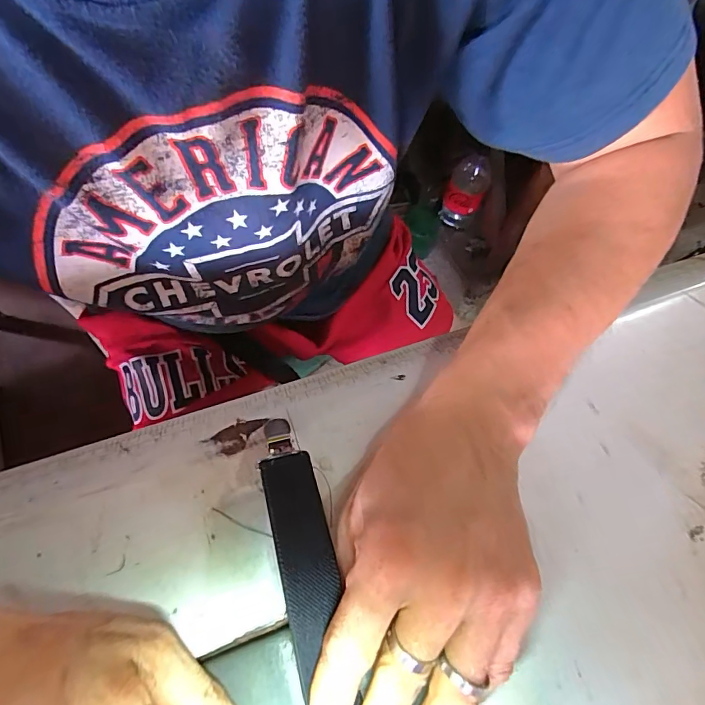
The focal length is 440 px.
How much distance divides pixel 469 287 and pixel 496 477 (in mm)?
1065

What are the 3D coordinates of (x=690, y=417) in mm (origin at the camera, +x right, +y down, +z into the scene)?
(204, 39, 266)

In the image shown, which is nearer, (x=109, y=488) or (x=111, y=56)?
(x=111, y=56)

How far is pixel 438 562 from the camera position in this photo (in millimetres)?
159

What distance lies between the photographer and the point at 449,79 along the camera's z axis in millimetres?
268

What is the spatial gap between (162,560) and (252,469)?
0.061 m

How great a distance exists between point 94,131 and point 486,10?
202 mm

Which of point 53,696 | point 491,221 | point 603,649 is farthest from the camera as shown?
point 491,221

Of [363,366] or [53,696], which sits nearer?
[53,696]

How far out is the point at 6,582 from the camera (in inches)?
8.27

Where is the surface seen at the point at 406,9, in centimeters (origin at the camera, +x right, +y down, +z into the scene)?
(2.6, -16.9, 21.7)

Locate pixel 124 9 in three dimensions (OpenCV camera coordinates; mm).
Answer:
(-84, -127, 163)

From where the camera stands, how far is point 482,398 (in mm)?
217

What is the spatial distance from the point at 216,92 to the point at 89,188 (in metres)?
0.081

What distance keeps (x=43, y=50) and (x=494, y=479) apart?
25.0cm

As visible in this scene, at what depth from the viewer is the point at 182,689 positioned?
18.2 centimetres

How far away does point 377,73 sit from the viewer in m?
0.232

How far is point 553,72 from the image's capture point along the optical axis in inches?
9.83

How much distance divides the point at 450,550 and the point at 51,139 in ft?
0.785

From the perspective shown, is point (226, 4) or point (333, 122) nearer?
point (226, 4)

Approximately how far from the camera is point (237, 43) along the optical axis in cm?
18.8

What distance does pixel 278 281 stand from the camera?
333mm

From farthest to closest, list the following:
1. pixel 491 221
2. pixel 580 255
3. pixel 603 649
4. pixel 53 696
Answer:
pixel 491 221, pixel 580 255, pixel 603 649, pixel 53 696
